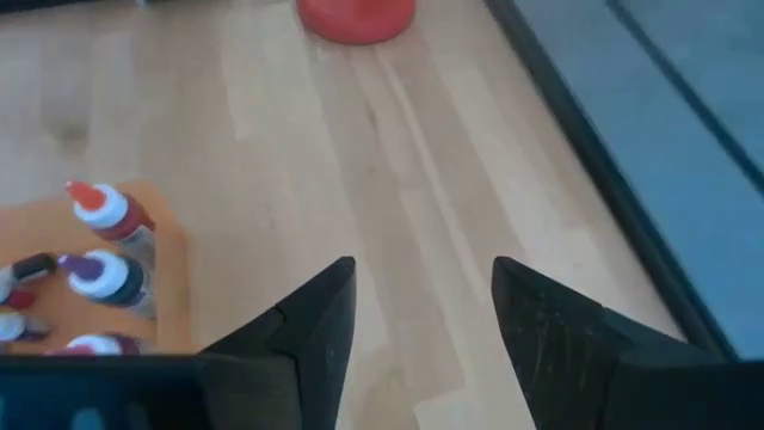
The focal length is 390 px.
Query: To slide the orange tray seen at [41, 227] away from the centre of the photo, which side of it should you push on, right or left?
Result: Right
Query: Would packing the small bottle seen at [110, 278] away shrink the tally of items left of the gripper in the camera's view?
Result: Yes
Query: The orange tray seen at [41, 227] lands on which side, right or left, if the image is flipped side-to-side?
Result: Right
Query: If the gripper sweeps from the far left of the camera view to the far right, does it pass the small bottle seen at [110, 278] before or after passing its current position?
Result: Before
